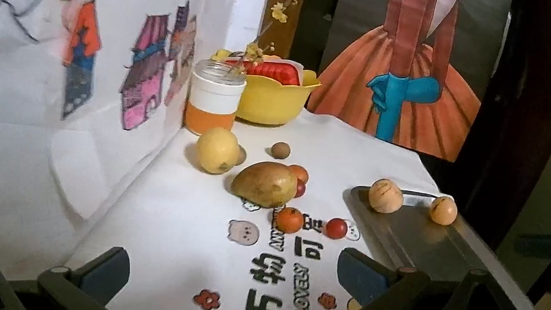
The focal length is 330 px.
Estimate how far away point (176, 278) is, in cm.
26.1
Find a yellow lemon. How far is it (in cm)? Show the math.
Position in the image: (217, 150)
Opposite edges: (197, 165), (237, 138)
Span in pixels = √((237 - 197)² + (165 - 138)²) = 48 px
Actual span ≈ 6.0 cm
Distance = focal length · actual span / span in pixels = 330 · 6.0 / 48 = 41.2 cm
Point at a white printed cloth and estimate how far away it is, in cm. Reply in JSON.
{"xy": [160, 218], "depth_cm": 32.2}
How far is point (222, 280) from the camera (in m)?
0.271
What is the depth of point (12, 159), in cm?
15.9
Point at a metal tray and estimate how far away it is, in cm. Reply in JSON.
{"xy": [411, 245], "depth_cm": 36.7}
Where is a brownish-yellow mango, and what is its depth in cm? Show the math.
Position in the image: (264, 184)
Opposite edges: (240, 171), (295, 195)
Span in pixels = √((295 - 240)² + (195 - 171)²) = 60 px
Actual span ≈ 6.8 cm
Distance = focal length · actual span / span in pixels = 330 · 6.8 / 60 = 37.4 cm
